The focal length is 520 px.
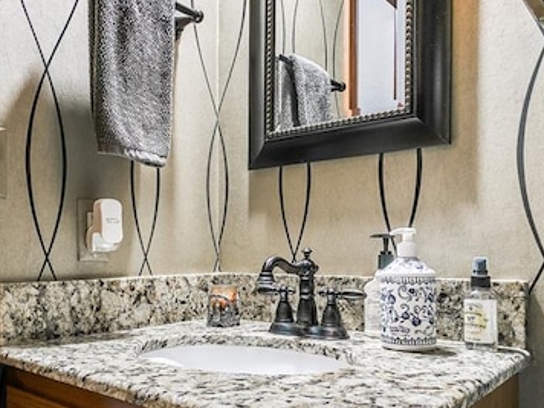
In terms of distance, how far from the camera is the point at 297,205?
116 centimetres

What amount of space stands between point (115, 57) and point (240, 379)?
63 centimetres

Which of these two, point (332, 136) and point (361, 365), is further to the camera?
point (332, 136)

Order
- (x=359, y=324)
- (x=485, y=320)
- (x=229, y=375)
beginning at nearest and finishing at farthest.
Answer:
(x=229, y=375) → (x=485, y=320) → (x=359, y=324)

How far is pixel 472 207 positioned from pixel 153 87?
0.63 meters

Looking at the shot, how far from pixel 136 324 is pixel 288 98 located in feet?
1.96

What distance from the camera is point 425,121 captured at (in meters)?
0.98

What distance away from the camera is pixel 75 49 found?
3.27 feet

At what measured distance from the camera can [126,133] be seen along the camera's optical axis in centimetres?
93

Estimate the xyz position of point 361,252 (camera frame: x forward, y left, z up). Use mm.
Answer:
(1052, -175, -100)

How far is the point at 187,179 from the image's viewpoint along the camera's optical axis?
122cm

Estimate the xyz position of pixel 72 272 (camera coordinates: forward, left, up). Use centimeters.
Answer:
(95, 38, -13)

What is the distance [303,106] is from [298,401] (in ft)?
2.49

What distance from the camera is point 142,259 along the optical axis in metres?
1.10

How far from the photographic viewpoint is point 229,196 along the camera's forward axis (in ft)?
4.20

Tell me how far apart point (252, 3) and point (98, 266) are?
0.73 metres

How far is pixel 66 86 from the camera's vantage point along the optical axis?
977 mm

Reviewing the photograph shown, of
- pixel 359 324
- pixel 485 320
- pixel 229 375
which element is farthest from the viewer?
pixel 359 324

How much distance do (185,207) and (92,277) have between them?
0.30 m

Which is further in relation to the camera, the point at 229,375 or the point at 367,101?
the point at 367,101

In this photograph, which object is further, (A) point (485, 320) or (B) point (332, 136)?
(B) point (332, 136)

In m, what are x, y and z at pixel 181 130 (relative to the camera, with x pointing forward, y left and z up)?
(1.21, 0.22, 0.17)

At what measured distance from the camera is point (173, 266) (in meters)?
1.16
